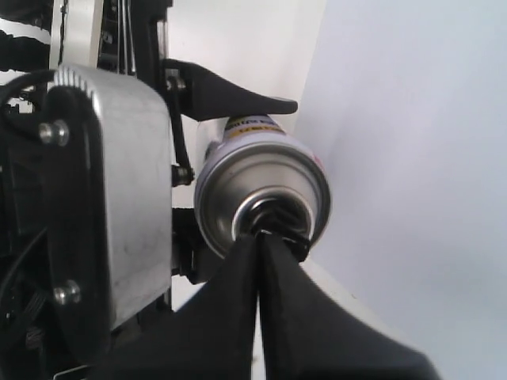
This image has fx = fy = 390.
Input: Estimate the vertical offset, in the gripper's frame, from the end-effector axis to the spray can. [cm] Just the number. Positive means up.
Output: 1.7
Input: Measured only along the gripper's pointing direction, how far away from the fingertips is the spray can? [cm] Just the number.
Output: 5.3
